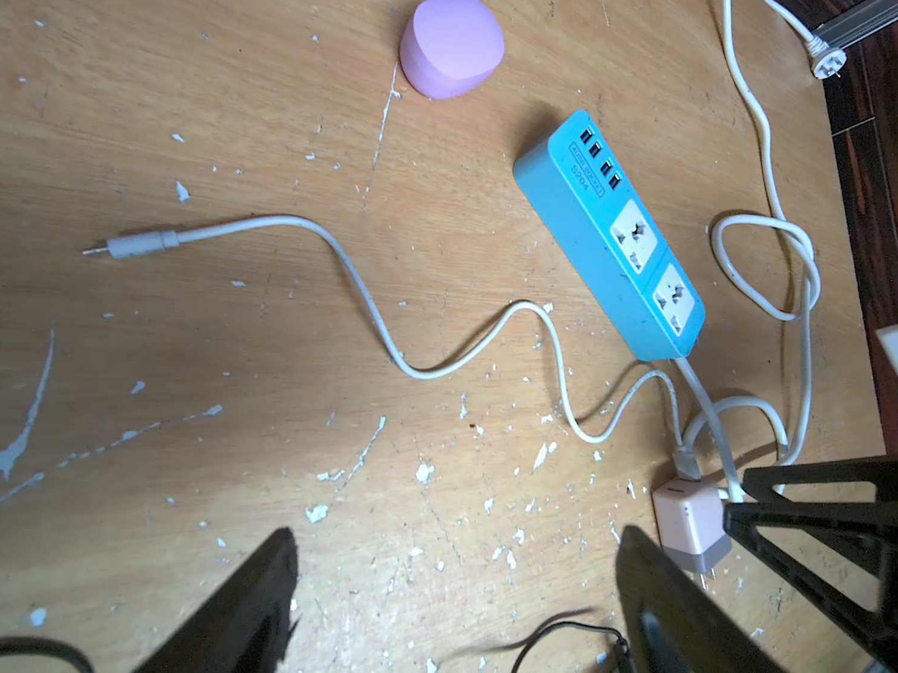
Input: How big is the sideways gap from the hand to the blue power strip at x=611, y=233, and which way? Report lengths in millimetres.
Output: right by 97 millimetres
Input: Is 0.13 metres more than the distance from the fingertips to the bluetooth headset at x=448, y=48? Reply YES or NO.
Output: NO
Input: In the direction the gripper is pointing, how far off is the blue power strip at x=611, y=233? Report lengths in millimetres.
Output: about 173 millimetres
